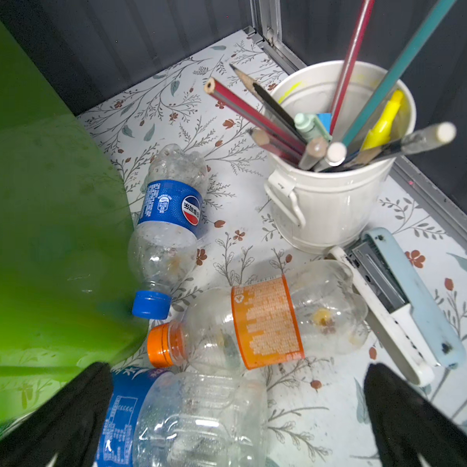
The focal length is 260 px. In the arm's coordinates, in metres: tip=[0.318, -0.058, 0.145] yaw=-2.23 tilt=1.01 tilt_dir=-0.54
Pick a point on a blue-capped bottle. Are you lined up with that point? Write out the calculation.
Blue-capped bottle: pixel (164, 237)
Where the gripper would land if lowered straight down: (265, 383)
Offset right in the picture ≈ -0.079 m
Offset up in the picture ≈ 0.105 m
Picture right, in the arm's axes = (cos(yaw), sin(yaw)) = (cos(-2.23), sin(-2.23)) = (-0.612, -0.790)
Picture up, in the arm's axes = (-sin(yaw), cos(yaw)) = (0.790, -0.612)
Move = offset right × picture right + offset up × picture up = -0.079 × (-0.612, -0.790) + 0.105 × (0.790, -0.612) = (0.131, -0.002) m
Goal = tip + move = (0.318, -0.058) + (0.131, -0.002) = (0.449, -0.060) m
Distance to move = √(0.131² + (-0.002)²) = 0.131 m
Lined up (within 0.02 m)? 0.131 ≥ 0.02, so no
